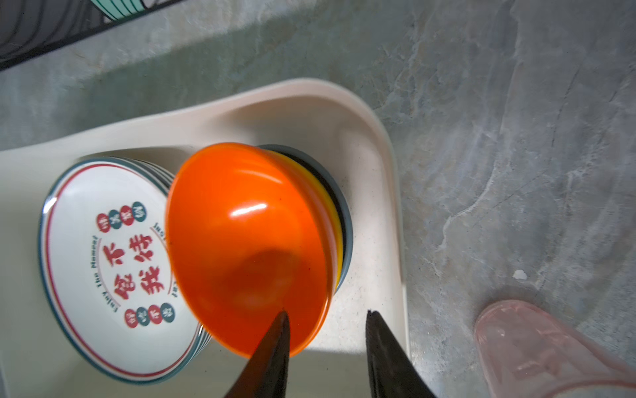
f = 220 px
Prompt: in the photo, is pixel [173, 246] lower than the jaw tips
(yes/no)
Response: No

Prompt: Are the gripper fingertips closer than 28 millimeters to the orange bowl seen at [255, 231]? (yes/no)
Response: No

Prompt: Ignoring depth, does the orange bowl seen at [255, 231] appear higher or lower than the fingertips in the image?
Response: Higher

